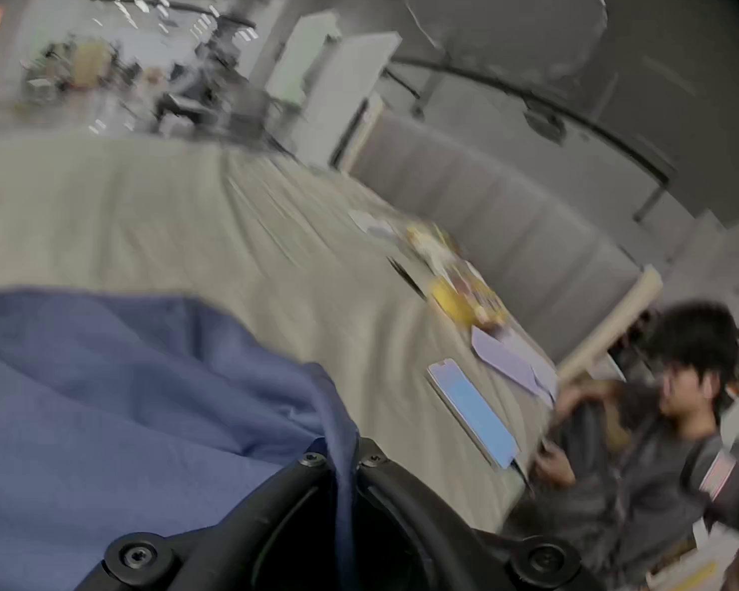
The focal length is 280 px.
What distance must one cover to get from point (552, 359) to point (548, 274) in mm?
223

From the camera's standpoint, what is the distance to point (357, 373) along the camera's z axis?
0.271 m

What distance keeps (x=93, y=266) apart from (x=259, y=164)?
54.7cm

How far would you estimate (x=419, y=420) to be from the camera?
26.6 centimetres

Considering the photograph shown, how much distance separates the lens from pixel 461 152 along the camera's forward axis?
0.796 metres

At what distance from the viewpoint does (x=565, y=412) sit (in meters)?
0.519

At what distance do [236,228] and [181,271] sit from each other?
0.139 m

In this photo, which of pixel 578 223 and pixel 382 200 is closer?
pixel 578 223

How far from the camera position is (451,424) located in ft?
0.946

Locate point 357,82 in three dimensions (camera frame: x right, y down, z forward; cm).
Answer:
(-6.6, -204.4, 226.2)

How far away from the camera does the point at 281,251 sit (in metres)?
0.366

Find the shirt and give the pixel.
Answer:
(71,414)

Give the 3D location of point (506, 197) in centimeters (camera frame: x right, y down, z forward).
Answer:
(38.8, -27.8, 72.3)

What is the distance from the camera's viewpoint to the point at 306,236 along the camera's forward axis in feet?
1.437

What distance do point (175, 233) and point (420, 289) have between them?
394 millimetres

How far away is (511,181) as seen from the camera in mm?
710

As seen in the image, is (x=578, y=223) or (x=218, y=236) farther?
(x=578, y=223)

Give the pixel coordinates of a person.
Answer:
(674, 453)
